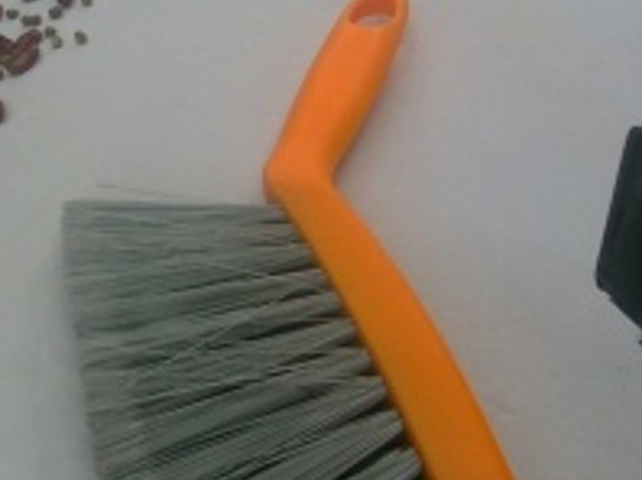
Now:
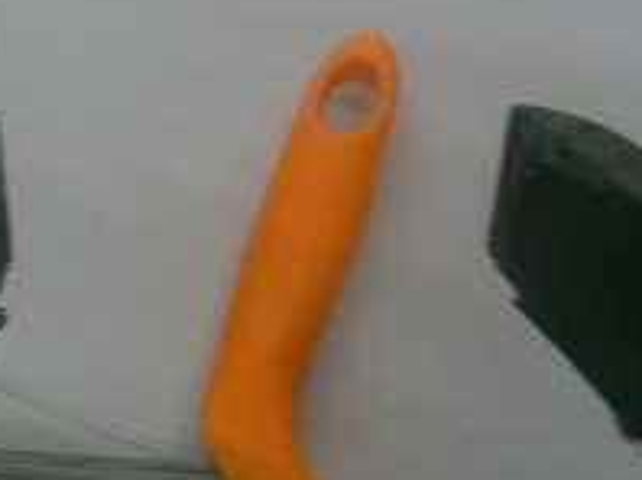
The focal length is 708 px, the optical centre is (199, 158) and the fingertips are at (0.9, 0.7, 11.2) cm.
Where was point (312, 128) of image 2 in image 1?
[348, 25]
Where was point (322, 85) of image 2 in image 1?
[354, 6]
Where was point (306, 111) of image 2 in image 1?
[342, 19]
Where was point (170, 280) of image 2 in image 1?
[236, 128]
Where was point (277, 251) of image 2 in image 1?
[321, 86]
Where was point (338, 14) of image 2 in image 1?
out of view
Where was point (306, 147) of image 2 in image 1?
[344, 34]
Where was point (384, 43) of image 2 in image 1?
out of view
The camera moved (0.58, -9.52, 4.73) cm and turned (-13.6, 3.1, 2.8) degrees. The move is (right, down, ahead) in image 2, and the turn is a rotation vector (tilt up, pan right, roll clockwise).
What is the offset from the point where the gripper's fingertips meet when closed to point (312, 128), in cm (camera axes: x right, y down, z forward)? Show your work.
Same point in image 1: (348, 25)
Lens distortion: small
Without the rotation = (348, 25) rotated by (13.6, -3.1, -2.8) degrees = (307, -165)
Parallax in y = -165 - 128 = -293 px
Pixels from centre = -165 - 158 = -323 px
Depth = (focal length * move down - pixels from centre * move ahead) / parallax = (708 * (-9.52) - (-323) * 4.73) / (-293) = (-6740.16 - (-1527.79)) / (-293) = -5212.37 / (-293) = 17.8 cm
Right of the camera = (x - centre x) * depth / focal length = (312 - 199) * 17.8 / 708 = 2.8 cm
Down from the camera = (y - centre y) * depth / focal length = (128 - 158) * 17.8 / 708 = -0.8 cm
Offset = (right, down, depth) - fingertips = (2.8, -0.8, 17.8) - (0.9, 0.7, 11.2) = (1.9, -1.5, 6.6) cm
Is that point where the fingertips would close? no
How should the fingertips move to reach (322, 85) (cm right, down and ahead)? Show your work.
Same point in image 1: (354, 6)
Lens distortion: small
Without the rotation = (354, 6) rotated by (13.6, -3.1, -2.8) degrees = (313, -188)
Parallax in y = -188 - 85 = -273 px
Pixels from centre = -188 - 158 = -346 px
Depth = (focal length * move down - pixels from centre * move ahead) / parallax = (708 * (-9.52) - (-346) * 4.73) / (-273) = (-6740.16 - (-1636.58)) / (-273) = -5103.58 / (-273) = 18.7 cm
Right of the camera = (x - centre x) * depth / focal length = (322 - 199) * 18.7 / 708 = 3.2 cm
Down from the camera = (y - centre y) * depth / focal length = (85 - 158) * 18.7 / 708 = -1.9 cm
Offset = (right, down, depth) - fingertips = (3.2, -1.9, 18.7) - (0.9, 0.7, 11.2) = (2.3, -2.6, 7.5) cm
Is that point where the fingertips would close? no
